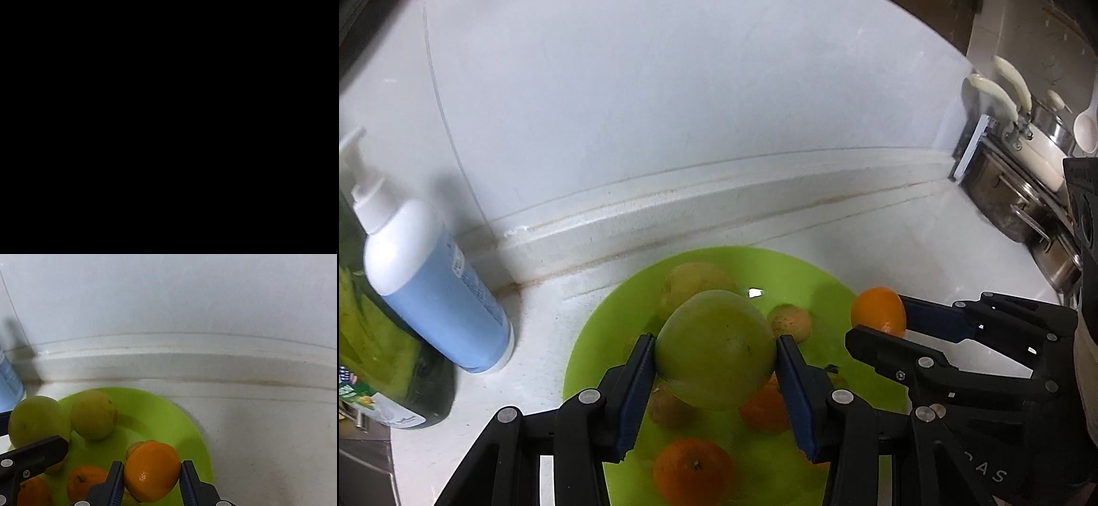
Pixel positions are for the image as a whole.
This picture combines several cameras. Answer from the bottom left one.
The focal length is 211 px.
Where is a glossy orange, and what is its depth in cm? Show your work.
Position in the image: (153, 472)
Edges: (123, 471), (180, 471)
Size in the image = 180 − 123 = 57 px
Actual size ≈ 3.1 cm
Depth = focal length × actual size / size in the image = 211 × 3.1 / 57 = 11.5 cm
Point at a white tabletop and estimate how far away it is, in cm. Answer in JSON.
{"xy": [302, 448], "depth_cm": 18.7}
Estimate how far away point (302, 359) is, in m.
0.218
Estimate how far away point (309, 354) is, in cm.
21.6
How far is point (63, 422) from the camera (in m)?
0.149
